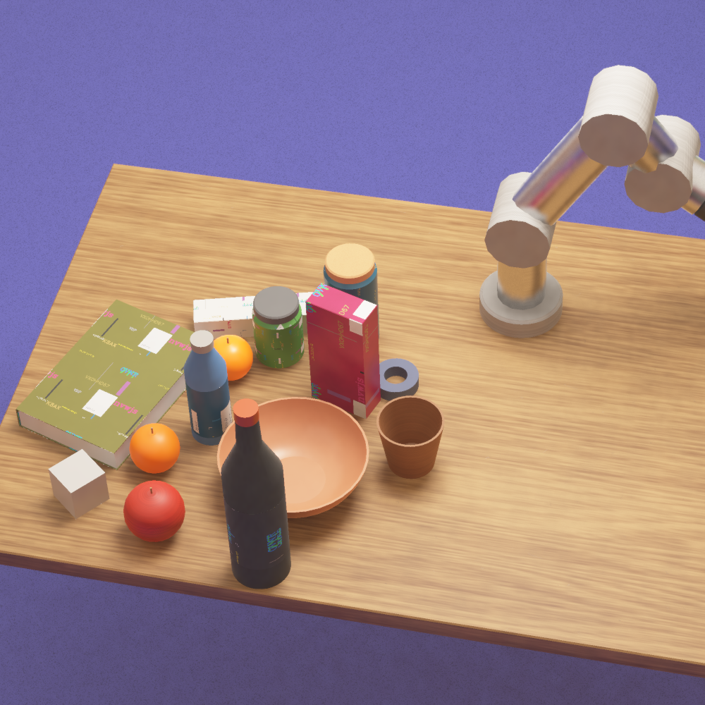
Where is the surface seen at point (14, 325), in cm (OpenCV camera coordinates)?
(-60.0, -4.8, 405.6)

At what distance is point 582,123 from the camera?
287.4 cm

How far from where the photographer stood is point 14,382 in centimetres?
396.2

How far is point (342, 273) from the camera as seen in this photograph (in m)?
3.049

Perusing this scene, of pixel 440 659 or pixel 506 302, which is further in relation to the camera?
pixel 440 659

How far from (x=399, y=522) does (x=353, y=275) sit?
1.117 ft

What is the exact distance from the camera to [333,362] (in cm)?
302.8

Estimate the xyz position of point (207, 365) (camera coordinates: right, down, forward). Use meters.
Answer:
(-0.187, 0.017, 2.952)

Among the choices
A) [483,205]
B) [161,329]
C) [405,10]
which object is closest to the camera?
[161,329]

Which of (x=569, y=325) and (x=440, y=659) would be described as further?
(x=440, y=659)

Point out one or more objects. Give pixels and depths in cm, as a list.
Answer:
- jar (278,327): 308.0 cm
- bottle (206,390): 297.2 cm

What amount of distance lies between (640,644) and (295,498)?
0.492 m

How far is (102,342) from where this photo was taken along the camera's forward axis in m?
3.141

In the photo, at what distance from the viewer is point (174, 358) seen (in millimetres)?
3116

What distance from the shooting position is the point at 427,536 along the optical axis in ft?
9.626

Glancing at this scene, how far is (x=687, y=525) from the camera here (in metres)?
2.933

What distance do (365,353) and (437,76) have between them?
160.1 cm

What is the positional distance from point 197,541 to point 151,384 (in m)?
0.256
